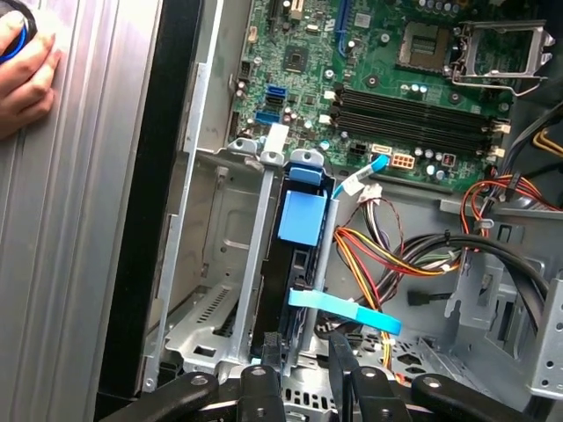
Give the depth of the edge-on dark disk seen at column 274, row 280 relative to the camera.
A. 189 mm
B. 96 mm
A
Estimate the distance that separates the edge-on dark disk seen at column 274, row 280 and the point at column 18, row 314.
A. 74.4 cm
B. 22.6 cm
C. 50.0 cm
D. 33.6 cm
D
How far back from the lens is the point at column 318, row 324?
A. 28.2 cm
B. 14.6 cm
A
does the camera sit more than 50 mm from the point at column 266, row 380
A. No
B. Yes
B
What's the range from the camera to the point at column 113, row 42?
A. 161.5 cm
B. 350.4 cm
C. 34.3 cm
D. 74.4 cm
C
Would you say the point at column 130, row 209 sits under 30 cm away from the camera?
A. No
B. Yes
B
